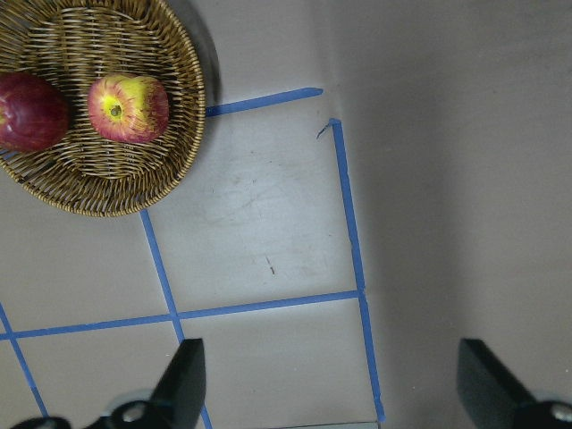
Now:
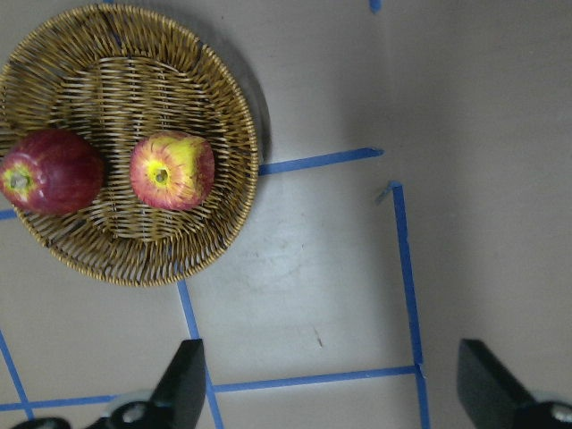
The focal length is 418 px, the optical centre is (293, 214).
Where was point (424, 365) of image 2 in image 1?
[366, 289]
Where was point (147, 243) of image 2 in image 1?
[112, 180]
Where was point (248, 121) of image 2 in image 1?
[194, 61]
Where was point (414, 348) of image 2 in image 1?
[356, 274]
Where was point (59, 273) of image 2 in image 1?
[35, 212]
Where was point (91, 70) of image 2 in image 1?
[54, 20]
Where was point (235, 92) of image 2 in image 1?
[181, 34]
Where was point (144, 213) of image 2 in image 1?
[108, 152]
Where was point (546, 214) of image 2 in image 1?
[469, 148]
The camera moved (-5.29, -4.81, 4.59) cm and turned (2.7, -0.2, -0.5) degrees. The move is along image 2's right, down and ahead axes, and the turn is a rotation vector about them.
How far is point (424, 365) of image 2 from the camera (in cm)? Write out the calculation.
In image 1: (366, 289)
Lens distortion: small
Corrected for the turn = (366, 289) rotated by (-2.7, 0.2, 0.5) degrees = (367, 310)
Parallax in x = 367 − 424 = -57 px
Pixels from centre = 367 − 293 = 74 px
Depth = (focal length × move right − pixels from centre × move ahead) ÷ parallax = (418 × (-5.29) − 74 × 4.59) ÷ (-57) = (-2211.22 − 339.66) ÷ (-57) = -2550.88 ÷ (-57) = 44.8 cm
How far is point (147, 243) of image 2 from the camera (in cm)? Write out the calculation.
In image 1: (112, 180)
Lens distortion: small
Corrected for the turn = (112, 180) rotated by (-2.7, 0.2, 0.5) degrees = (114, 198)
Parallax in y = 198 − 243 = -45 px
Pixels from centre = 198 − 214 = -16 px
Depth = (focal length × move down − pixels from centre × move ahead) ÷ parallax = (418 × (-4.81) − (-16) × 4.59) ÷ (-45) = (-2010.58 − (-73.44)) ÷ (-45) = -1937.14 ÷ (-45) = 43.0 cm
